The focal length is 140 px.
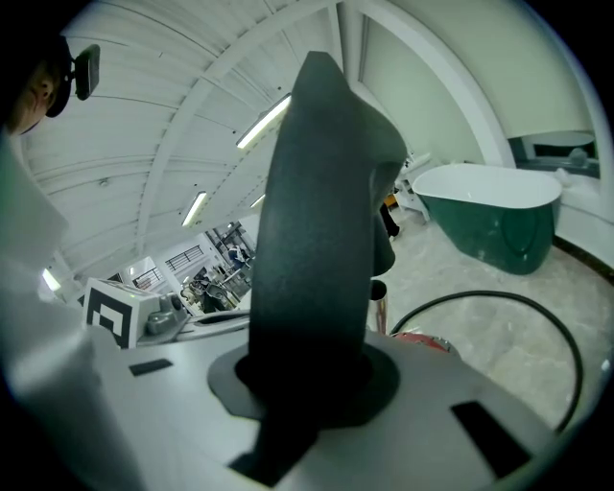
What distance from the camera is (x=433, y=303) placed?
781 mm

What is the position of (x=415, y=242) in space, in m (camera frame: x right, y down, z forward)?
(1.280, -0.056, 1.486)

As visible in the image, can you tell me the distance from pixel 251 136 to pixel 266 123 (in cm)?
31.2

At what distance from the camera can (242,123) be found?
1830 millimetres

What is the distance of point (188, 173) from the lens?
79.04 inches

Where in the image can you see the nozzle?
[321, 211]

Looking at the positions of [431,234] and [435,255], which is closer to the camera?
[435,255]

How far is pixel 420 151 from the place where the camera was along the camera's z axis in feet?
5.261

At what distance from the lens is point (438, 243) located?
1.200 m

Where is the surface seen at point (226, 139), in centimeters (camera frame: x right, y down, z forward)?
(-139.6, -185.4, 196.6)

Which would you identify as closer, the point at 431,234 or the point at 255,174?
the point at 431,234

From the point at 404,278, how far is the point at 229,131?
3.156 meters

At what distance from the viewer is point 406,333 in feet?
1.407

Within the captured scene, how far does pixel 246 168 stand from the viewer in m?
3.275

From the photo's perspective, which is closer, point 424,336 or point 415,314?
point 424,336

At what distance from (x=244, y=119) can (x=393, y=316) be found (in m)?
3.194

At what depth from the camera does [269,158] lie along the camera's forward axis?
140.80 inches

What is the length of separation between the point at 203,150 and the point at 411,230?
3.435m
